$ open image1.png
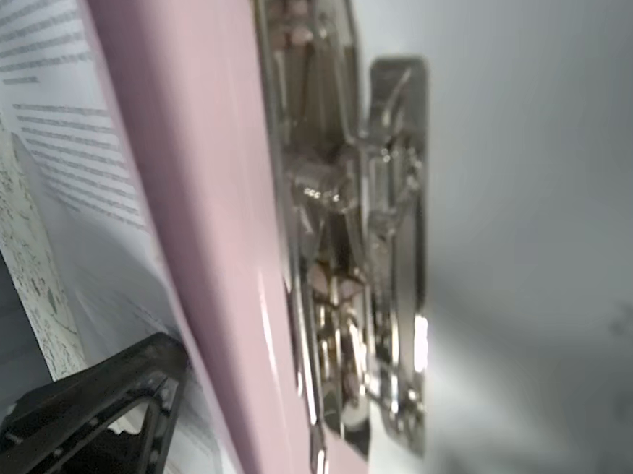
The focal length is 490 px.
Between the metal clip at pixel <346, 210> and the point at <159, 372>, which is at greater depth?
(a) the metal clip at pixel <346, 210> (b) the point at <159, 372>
b
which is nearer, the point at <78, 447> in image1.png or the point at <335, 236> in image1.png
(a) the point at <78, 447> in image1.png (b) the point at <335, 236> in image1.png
b
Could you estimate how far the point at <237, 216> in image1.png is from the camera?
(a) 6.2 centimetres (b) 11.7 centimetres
b
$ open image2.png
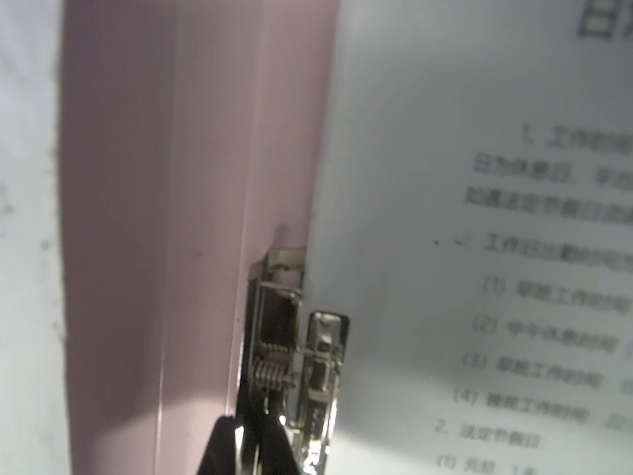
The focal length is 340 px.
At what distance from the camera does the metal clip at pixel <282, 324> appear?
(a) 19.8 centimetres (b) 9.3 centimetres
b
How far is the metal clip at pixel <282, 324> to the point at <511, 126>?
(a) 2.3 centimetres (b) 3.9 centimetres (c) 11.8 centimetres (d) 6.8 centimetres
d
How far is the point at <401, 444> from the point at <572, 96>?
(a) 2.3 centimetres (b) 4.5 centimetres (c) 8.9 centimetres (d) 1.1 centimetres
c
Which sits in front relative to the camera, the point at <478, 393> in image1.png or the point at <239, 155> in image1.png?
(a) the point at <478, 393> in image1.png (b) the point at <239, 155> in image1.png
a
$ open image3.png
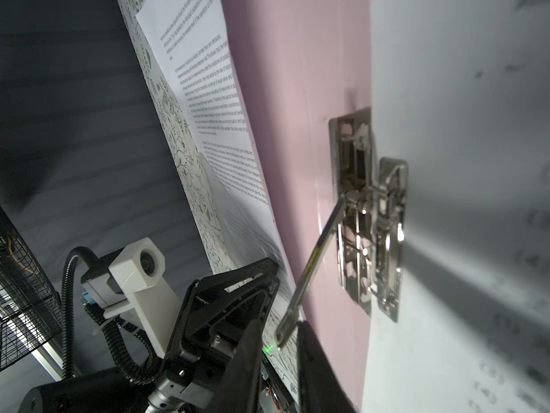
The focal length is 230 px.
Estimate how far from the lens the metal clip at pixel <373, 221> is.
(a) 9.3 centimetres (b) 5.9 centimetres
a
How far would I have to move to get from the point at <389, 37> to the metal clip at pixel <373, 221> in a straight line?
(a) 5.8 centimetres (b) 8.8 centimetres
a
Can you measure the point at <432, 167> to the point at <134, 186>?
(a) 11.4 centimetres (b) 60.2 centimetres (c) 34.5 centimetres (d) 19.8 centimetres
b
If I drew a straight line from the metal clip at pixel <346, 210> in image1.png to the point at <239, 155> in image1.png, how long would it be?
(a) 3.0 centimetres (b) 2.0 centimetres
a
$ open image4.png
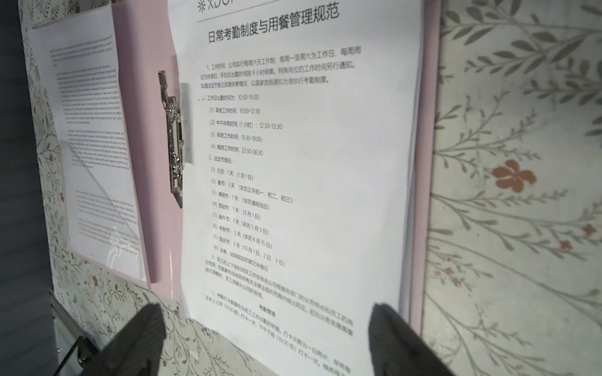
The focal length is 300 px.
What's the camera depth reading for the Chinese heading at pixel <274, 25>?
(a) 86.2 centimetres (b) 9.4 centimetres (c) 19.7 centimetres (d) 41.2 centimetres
c
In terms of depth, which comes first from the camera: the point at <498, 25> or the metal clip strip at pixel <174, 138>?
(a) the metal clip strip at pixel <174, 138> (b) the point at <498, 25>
b
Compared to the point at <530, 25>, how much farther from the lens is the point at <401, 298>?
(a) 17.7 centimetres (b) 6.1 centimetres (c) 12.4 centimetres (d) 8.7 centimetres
b
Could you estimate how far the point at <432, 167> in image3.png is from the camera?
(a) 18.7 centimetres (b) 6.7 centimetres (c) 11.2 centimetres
b
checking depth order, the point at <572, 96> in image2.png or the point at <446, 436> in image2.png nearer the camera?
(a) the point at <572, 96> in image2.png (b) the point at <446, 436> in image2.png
a
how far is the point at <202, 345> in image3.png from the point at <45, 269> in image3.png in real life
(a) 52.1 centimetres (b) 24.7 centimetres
a
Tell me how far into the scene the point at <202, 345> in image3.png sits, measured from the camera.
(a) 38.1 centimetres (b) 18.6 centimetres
b
